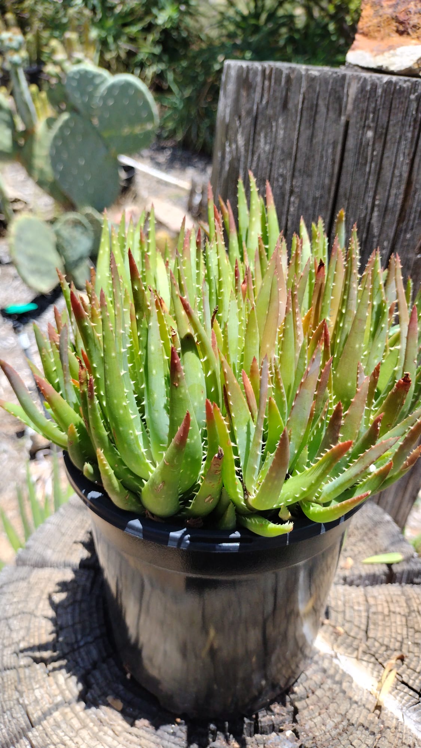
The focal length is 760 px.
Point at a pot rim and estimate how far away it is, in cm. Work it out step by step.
Pixel: (184, 532)
Edge pixels: (72, 487), (348, 518)
Size in pixels = √((348 − 72)² + (518 − 487)²) = 278 px
Actual size ≈ 17.6 cm
Distance from the camera = focal length × actual size / size in pixels = 760 × 17.6 / 278 = 48.1 cm
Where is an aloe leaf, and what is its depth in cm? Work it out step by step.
Pixel: (121, 404)
Edge pixels: (101, 291), (139, 475)
Size in pixels = √((139 − 101)² + (475 − 291)²) = 188 px
Actual size ≈ 11.5 cm
Distance from the camera = focal length × actual size / size in pixels = 760 × 11.5 / 188 = 46.5 cm
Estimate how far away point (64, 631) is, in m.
0.644
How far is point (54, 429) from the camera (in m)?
0.519
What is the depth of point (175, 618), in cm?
54.1
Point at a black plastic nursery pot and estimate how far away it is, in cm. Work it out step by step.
Pixel: (210, 603)
Edge pixels: (100, 564), (314, 638)
Size in pixels = √((314 − 100)² + (638 − 564)²) = 226 px
Actual size ≈ 16.3 cm
Distance from the camera = focal length × actual size / size in pixels = 760 × 16.3 / 226 = 54.8 cm
